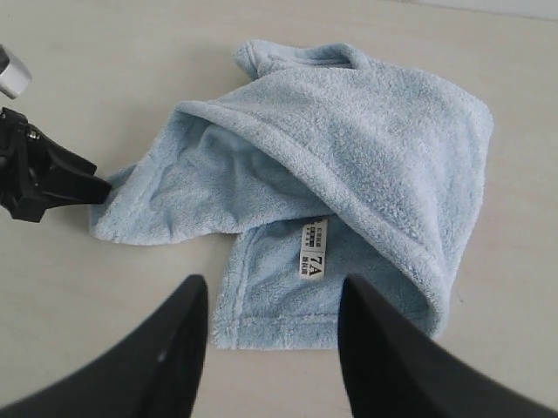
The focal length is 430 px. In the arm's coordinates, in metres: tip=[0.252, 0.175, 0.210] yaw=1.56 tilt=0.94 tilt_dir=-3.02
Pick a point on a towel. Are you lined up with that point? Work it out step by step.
Towel: at (342, 163)
Where the gripper would land if it went straight down: (327, 406)
Error right in the picture ≈ 0.025 m
Error up in the picture ≈ 0.165 m
Picture right, in the arm's axes = (cos(yaw), sin(yaw)) = (cos(1.56), sin(1.56)) = (0.011, 1.000)
Picture up, in the arm's axes = (-sin(yaw), cos(yaw)) = (-1.000, 0.011)
Move = error right × picture right + error up × picture up = 0.025 × (0.011, 1.000) + 0.165 × (-1.000, 0.011) = (-0.165, 0.027) m
New position = tip + move = (0.252, 0.175) + (-0.165, 0.027) = (0.087, 0.202) m
Distance to move = √((-0.165)² + 0.027²) = 0.167 m
Lined up (within 0.02 m)? 0.167 ≥ 0.02, so no
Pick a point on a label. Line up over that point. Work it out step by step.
Label: at (315, 231)
Where the gripper would land if it went straight down: (327, 406)
Error right in the picture ≈ -0.001 m
Error up in the picture ≈ 0.131 m
Picture right, in the arm's axes = (cos(yaw), sin(yaw)) = (cos(1.56), sin(1.56)) = (0.011, 1.000)
Picture up, in the arm's axes = (-sin(yaw), cos(yaw)) = (-1.000, 0.011)
Move = error right × picture right + error up × picture up = -0.001 × (0.011, 1.000) + 0.131 × (-1.000, 0.011) = (-0.131, 0.000) m
New position = tip + move = (0.252, 0.175) + (-0.131, 0.000) = (0.121, 0.175) m
Distance to move = √((-0.131)² + 0.000²) = 0.131 m
Lined up before moving (within 0.02 m)? 0.131 ≥ 0.02, so no
